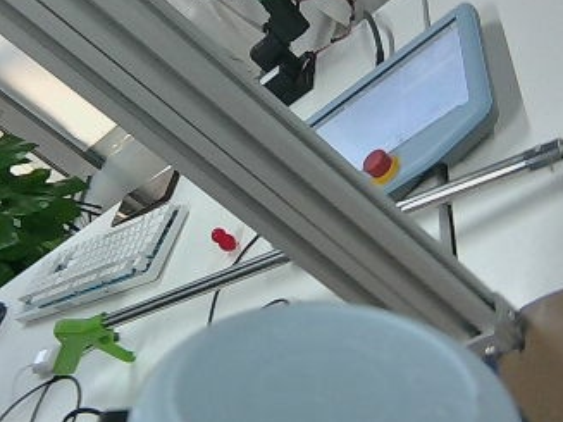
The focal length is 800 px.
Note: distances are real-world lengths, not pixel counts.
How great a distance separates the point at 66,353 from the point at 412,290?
25.60 inches

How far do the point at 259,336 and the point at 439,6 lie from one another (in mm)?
943

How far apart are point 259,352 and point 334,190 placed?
309 mm

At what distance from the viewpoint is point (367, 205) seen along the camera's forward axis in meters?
0.444

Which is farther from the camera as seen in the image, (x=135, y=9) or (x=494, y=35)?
(x=494, y=35)

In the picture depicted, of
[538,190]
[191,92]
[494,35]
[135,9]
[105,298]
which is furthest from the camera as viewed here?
[105,298]

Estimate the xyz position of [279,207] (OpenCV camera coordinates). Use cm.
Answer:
(-0.1, -0.2, 44.2)

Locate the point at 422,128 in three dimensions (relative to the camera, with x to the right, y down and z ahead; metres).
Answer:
(0.144, -0.084, 0.819)

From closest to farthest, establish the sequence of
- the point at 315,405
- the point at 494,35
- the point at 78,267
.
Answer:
the point at 315,405 → the point at 494,35 → the point at 78,267

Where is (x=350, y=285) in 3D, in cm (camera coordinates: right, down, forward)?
(4.1, 4.4, 48.5)

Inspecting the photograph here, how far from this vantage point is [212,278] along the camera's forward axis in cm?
87.2

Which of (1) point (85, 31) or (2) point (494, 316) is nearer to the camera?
(1) point (85, 31)

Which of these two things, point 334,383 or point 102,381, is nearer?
point 334,383

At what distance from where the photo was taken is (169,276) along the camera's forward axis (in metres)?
1.110

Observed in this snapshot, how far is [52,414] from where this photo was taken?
112.2cm

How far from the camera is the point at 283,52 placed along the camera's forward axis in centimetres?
115.3

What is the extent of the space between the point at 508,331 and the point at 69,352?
0.657 m

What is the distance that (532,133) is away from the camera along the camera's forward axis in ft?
2.435

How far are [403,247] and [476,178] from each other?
0.279 meters

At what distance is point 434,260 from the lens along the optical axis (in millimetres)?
473

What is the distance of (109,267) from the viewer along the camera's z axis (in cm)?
121.7

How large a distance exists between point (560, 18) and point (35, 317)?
996mm

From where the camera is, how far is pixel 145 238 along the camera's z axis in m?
1.174
